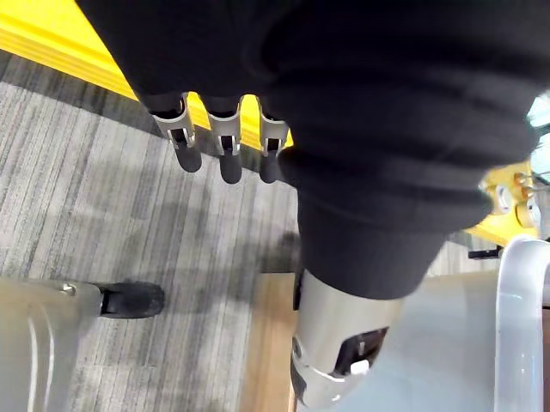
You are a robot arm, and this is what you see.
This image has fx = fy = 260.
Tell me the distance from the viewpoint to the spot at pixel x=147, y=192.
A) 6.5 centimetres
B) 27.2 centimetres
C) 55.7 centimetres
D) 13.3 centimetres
C
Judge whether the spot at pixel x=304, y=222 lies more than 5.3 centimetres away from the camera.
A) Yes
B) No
A
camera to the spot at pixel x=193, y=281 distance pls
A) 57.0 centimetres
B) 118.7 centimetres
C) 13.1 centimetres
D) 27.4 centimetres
A
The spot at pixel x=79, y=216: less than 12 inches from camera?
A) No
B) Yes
A
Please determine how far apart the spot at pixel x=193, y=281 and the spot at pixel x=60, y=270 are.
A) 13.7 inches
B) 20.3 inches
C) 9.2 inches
C
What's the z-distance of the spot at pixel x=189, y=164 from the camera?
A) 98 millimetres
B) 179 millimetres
B
